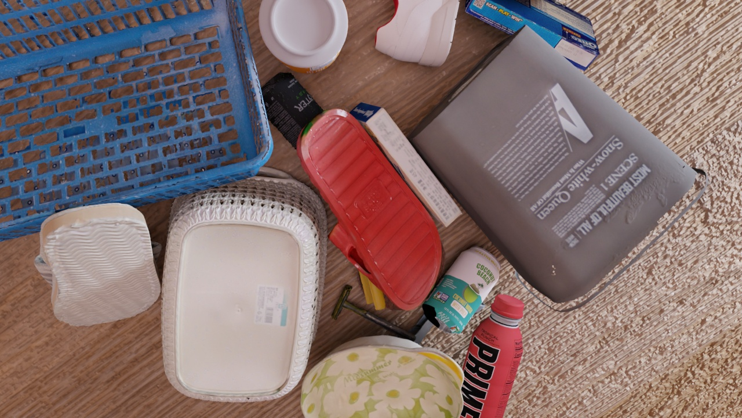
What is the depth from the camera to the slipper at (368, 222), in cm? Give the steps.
Edge pixels: (305, 129), (430, 291)
Physical size across the line of sight ≈ 22.4 cm
Apparent size = √((430 - 305)² + (291 - 129)²) = 205 px
Focal length ≈ 530 px
Distance = focal length · physical size / apparent size = 530 · 22.4 / 205 = 57.9 cm
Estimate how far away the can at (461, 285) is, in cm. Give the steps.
Edge pixels: (491, 253), (436, 327)
Physical size across the line of sight ≈ 10.9 cm
Apparent size = √((491 - 436)² + (327 - 253)²) = 92 px
Distance = focal length · physical size / apparent size = 530 · 10.9 / 92 = 62.8 cm
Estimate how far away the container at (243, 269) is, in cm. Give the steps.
Edge pixels: (262, 167), (261, 400)
Physical size across the line of sight ≈ 25.5 cm
Apparent size = √((262 - 261)² + (400 - 167)²) = 233 px
Distance = focal length · physical size / apparent size = 530 · 25.5 / 233 = 58.0 cm
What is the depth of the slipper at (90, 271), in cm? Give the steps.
Edge pixels: (35, 264), (155, 264)
Physical size across the line of sight ≈ 11.9 cm
Apparent size = 155 - 35 = 120 px
Distance = focal length · physical size / apparent size = 530 · 11.9 / 120 = 52.6 cm
